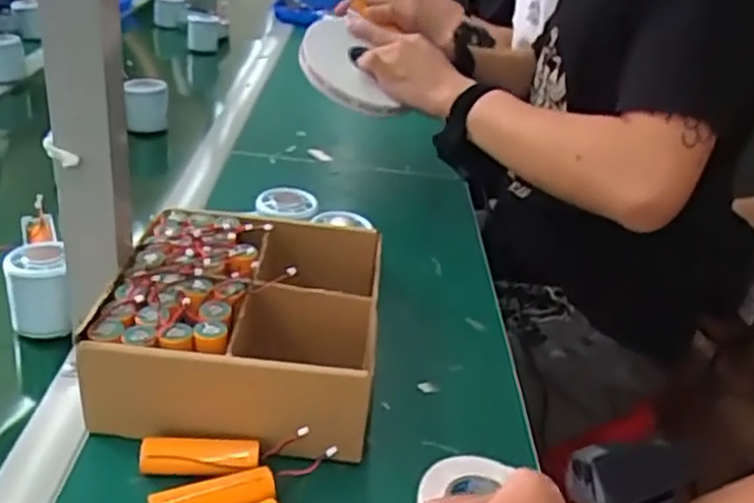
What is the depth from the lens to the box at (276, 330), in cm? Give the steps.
Edges: (75, 338), (376, 338)
True size across the view: about 22.2 cm
Apparent size = 376 - 75 = 301 px
Focal length: about 730 px
Depth = focal length * true size / apparent size = 730 * 22.2 / 301 = 53.8 cm
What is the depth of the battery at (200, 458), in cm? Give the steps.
Edges: (139, 455), (260, 455)
True size across the view: about 7.4 cm
Apparent size = 260 - 139 = 121 px
Depth = focal length * true size / apparent size = 730 * 7.4 / 121 = 44.6 cm
